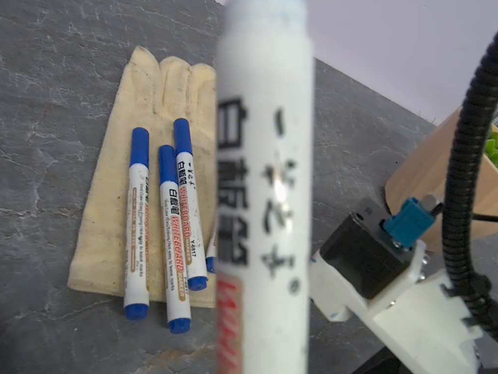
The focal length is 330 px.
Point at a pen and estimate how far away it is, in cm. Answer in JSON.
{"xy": [175, 271], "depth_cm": 21.3}
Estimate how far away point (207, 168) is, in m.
0.286
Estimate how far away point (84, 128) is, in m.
0.257
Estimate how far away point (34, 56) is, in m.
0.267
